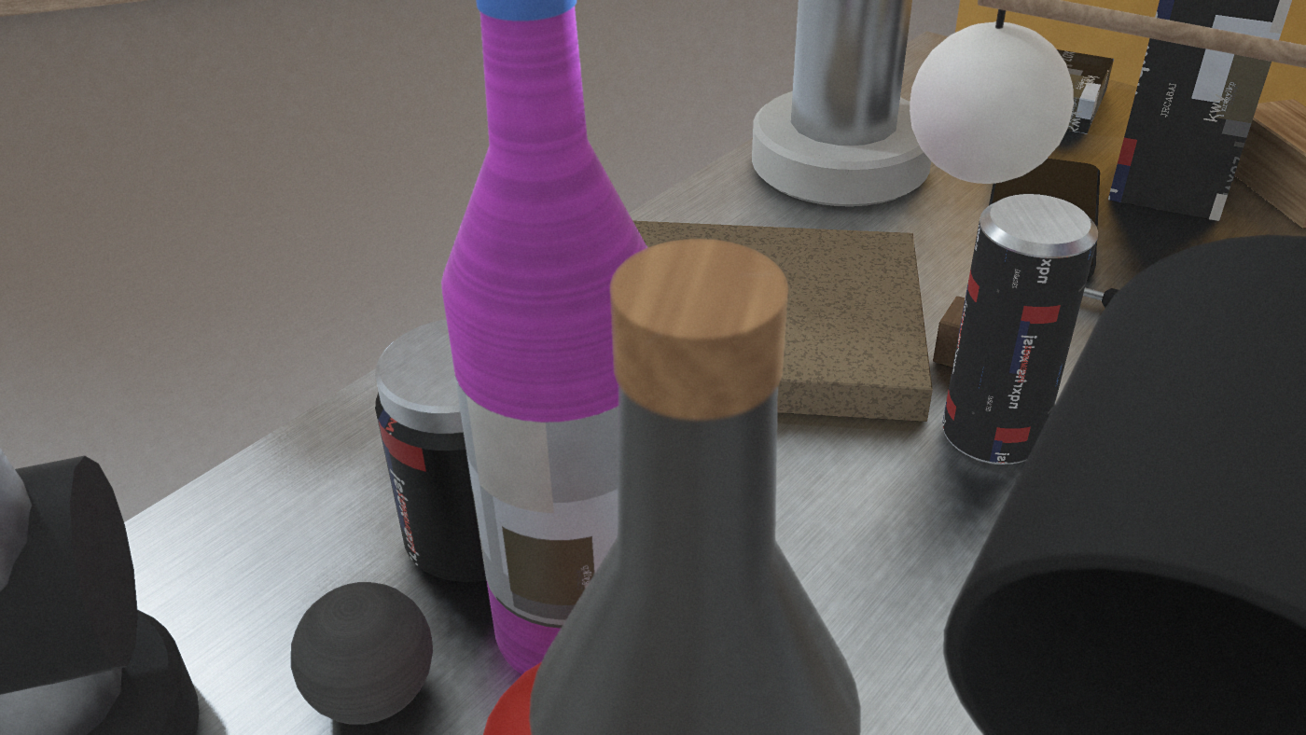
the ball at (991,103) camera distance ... 39 cm.
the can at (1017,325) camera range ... 54 cm.
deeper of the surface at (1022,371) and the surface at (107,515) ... The surface at (1022,371).
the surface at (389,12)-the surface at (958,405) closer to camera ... The surface at (958,405).
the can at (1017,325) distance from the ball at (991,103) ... 17 cm.
